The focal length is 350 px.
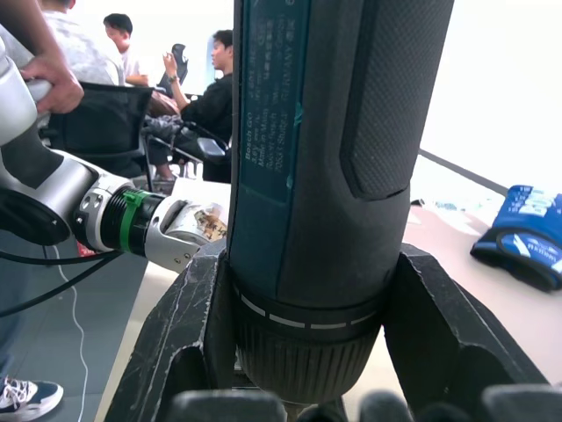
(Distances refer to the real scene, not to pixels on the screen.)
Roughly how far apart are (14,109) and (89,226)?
100 mm

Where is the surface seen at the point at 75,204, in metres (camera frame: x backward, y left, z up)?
(-0.287, 0.175, 0.005)

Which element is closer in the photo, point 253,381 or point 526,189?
point 253,381

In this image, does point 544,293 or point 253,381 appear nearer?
point 253,381

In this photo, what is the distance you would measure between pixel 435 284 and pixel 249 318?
39 millimetres

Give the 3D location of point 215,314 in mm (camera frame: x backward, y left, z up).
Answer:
(-64, 13, -19)

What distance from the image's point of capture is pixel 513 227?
0.598m

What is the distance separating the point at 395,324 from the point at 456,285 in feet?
0.055

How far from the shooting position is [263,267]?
0.226 ft

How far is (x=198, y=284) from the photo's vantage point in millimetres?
68

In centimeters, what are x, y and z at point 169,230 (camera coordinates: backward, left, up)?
(-27.7, 9.2, -1.6)

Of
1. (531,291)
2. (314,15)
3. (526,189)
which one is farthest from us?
(526,189)

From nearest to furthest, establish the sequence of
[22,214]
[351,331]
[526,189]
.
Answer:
[351,331] < [22,214] < [526,189]

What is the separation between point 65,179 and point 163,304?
271 millimetres

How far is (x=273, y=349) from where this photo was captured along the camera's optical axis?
0.251 ft

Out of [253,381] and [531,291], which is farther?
[531,291]

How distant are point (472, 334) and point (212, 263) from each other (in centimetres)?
5.1

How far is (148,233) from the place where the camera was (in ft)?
0.910

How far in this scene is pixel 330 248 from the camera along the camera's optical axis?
0.208ft

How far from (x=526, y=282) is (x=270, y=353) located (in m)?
0.598

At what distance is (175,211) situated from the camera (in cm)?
29.0

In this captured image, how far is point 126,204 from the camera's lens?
28.6cm

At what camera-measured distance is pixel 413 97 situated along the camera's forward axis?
0.058m
